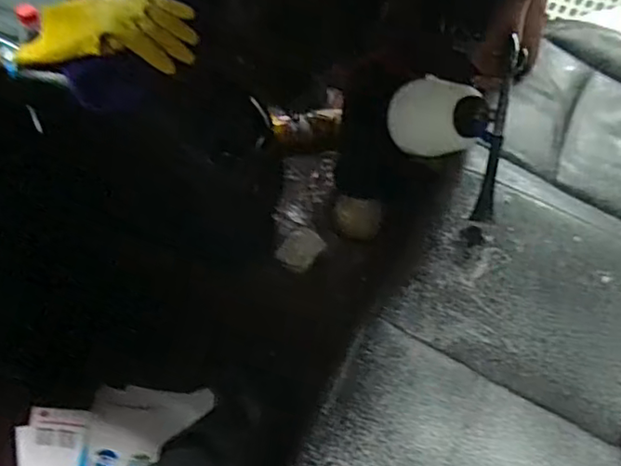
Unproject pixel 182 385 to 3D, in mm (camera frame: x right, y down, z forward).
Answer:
(-231, 280, 1139)

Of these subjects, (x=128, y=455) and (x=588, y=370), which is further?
(x=128, y=455)

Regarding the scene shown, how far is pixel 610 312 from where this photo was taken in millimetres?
867

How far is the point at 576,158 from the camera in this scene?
106.2 cm

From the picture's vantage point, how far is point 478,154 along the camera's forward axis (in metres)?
1.003

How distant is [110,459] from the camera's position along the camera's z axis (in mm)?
1000

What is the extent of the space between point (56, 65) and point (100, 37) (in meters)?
0.112

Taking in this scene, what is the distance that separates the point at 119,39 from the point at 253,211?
365mm

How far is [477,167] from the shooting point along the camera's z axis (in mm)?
982

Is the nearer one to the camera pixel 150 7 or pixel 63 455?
pixel 150 7

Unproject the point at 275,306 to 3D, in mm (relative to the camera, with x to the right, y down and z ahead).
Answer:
(-63, 140, 1176)

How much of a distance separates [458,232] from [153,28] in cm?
49.1

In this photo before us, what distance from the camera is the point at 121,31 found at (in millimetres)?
845

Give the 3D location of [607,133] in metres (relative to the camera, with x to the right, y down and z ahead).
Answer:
(0.526, -0.173, 1.112)

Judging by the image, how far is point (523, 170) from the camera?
1.038m

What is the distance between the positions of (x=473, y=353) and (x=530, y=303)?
11.4cm

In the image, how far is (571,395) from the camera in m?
0.804

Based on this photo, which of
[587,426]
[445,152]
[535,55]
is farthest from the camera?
[535,55]

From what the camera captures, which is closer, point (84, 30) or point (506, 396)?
point (506, 396)

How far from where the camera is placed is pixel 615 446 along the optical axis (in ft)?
2.557

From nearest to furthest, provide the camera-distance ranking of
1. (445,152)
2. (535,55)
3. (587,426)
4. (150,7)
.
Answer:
(587,426)
(150,7)
(445,152)
(535,55)

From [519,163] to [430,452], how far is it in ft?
1.743

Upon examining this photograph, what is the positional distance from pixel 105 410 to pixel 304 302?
396 millimetres
